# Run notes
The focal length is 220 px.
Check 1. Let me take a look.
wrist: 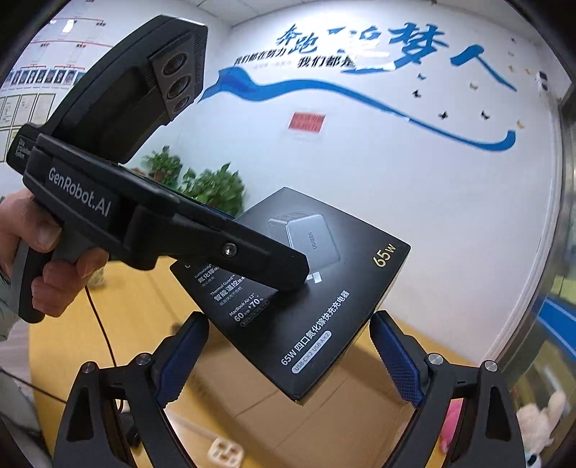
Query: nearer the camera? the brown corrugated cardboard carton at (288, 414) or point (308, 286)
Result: point (308, 286)
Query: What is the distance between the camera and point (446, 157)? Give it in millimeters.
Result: 718
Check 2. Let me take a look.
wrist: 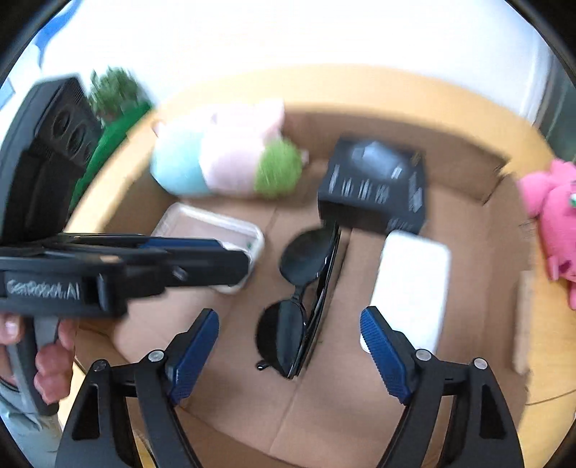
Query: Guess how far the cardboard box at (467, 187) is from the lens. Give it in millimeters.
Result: 151
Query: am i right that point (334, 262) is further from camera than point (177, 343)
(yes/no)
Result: yes
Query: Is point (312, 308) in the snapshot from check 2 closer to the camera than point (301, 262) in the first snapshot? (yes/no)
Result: no
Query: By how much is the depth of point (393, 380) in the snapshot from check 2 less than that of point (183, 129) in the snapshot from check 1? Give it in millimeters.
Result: 1957
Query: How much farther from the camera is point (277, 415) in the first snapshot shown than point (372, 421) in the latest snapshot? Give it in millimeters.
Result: 219
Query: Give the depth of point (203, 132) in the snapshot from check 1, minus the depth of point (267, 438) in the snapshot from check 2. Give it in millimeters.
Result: 1666
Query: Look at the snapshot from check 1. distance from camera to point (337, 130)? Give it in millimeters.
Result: 1023
